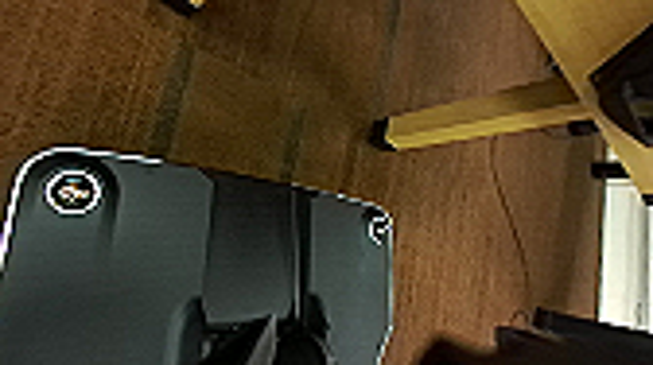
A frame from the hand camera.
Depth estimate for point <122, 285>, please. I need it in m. That's 0.446 metres.
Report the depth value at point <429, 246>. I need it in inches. 52.6 inches.
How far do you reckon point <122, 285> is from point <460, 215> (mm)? Somewhere around 1320 millimetres.
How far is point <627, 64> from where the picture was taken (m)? It's 0.314 metres away.
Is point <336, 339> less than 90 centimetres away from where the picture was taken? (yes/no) yes
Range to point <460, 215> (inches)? I'd estimate 58.3 inches.
